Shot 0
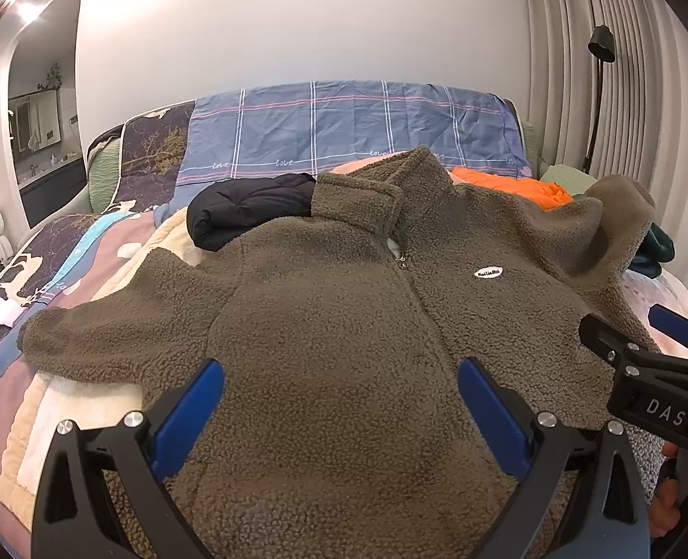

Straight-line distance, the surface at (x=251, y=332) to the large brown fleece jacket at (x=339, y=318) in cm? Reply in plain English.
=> About 9 centimeters, straight-line.
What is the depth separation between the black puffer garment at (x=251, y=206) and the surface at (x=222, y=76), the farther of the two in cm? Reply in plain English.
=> About 60 centimeters.
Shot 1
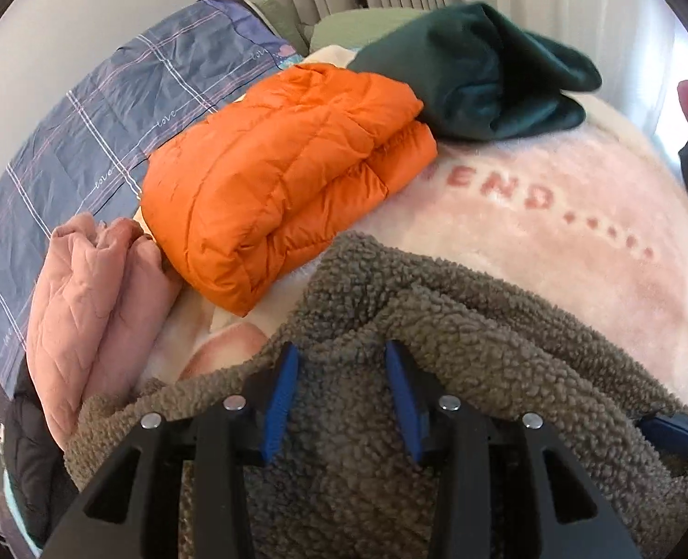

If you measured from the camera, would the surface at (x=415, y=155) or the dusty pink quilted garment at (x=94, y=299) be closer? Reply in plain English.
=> I'd say the dusty pink quilted garment at (x=94, y=299).
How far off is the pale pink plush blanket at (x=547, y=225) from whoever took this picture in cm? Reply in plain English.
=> Depth: 17 centimeters.
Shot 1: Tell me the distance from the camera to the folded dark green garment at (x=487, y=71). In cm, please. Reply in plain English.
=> Approximately 18 centimeters.
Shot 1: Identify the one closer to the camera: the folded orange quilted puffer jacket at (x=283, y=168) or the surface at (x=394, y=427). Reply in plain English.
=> It's the surface at (x=394, y=427).
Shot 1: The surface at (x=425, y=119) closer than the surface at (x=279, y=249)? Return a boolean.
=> false
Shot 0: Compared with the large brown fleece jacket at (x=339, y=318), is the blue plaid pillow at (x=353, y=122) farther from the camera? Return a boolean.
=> true
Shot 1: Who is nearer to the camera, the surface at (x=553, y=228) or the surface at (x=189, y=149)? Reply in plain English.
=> The surface at (x=553, y=228) is closer to the camera.
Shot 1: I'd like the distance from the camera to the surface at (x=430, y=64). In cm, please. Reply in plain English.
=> Approximately 19 centimeters.
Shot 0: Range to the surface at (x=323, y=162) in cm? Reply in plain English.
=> 103 centimeters or so.
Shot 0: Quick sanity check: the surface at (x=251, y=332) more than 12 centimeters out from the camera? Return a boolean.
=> true
